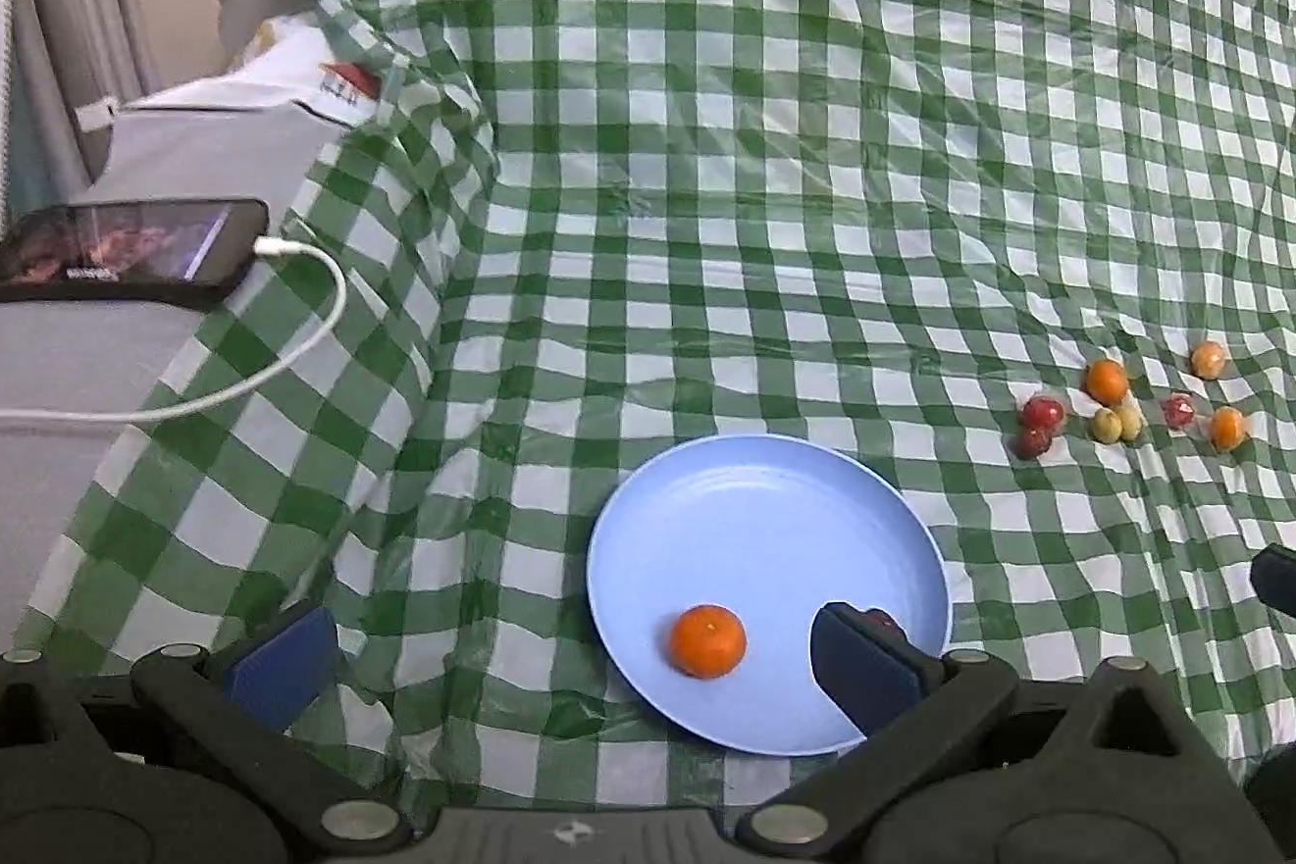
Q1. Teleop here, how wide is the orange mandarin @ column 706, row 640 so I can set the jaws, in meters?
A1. To grasp the orange mandarin @ column 706, row 640, the gripper must open about 0.040 meters.

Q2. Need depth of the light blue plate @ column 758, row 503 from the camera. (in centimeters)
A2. The camera sees the light blue plate @ column 758, row 503 at a depth of 42.1 centimeters.

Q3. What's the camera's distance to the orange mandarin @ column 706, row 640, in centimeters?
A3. Along the camera's viewing axis, the orange mandarin @ column 706, row 640 is 33.8 centimeters out.

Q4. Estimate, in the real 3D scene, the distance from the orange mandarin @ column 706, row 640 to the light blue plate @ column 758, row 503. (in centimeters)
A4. From the orange mandarin @ column 706, row 640 to the light blue plate @ column 758, row 503 it is 11.1 centimeters.

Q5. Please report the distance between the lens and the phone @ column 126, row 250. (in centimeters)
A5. The distance between the lens and the phone @ column 126, row 250 is 30.6 centimeters.

